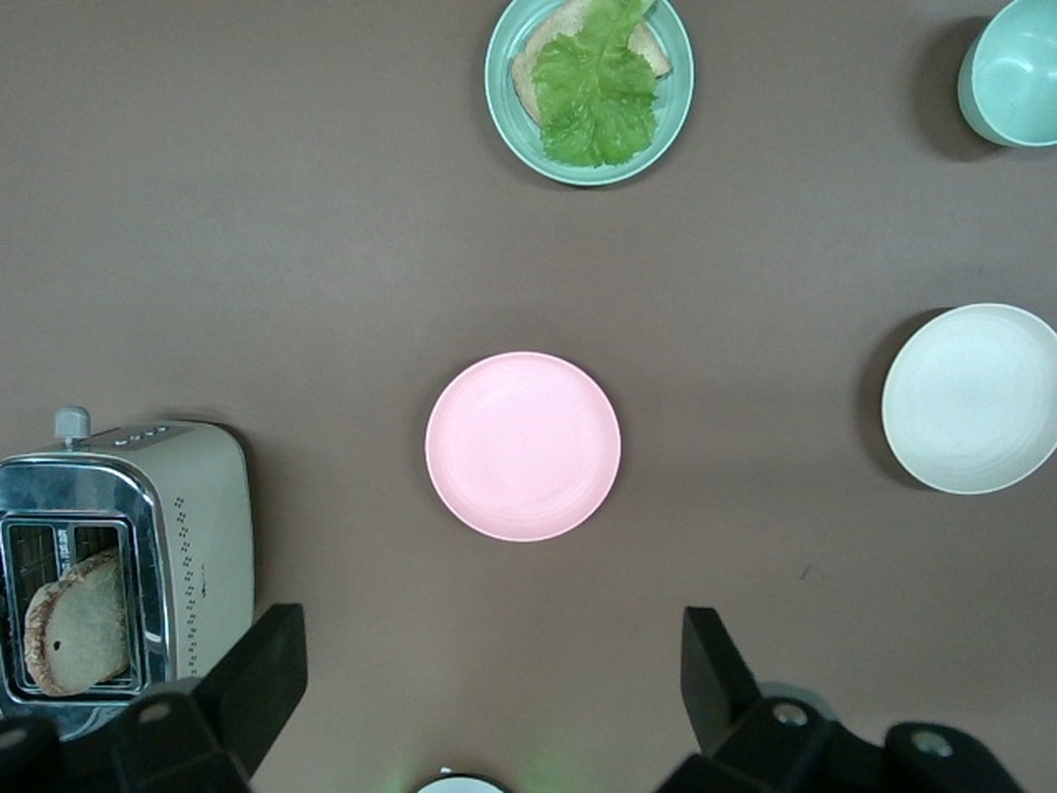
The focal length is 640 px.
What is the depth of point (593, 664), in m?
0.712
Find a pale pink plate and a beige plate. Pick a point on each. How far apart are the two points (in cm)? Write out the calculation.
Pale pink plate: pixel (524, 446), depth ≈ 67.2 cm
Beige plate: pixel (976, 398), depth ≈ 65.4 cm
Gap across the image ≈ 46.9 cm
Depth gap = 67.2 - 65.4 = 1.8 cm
Total distance = √(gap across the image² + depth gap²) = √(46.9² + 1.8²) = 46.9 cm
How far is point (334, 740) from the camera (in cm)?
72.4
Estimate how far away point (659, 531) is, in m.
0.689
